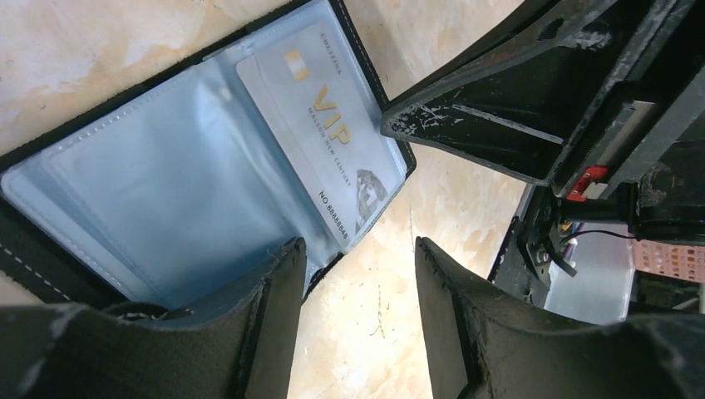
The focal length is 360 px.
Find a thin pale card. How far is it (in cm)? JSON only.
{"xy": [297, 76], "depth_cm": 14.3}
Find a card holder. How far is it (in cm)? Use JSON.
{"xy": [175, 189], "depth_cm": 11.2}
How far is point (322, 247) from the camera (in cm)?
15.9
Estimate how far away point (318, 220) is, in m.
0.154
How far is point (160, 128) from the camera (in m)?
0.108
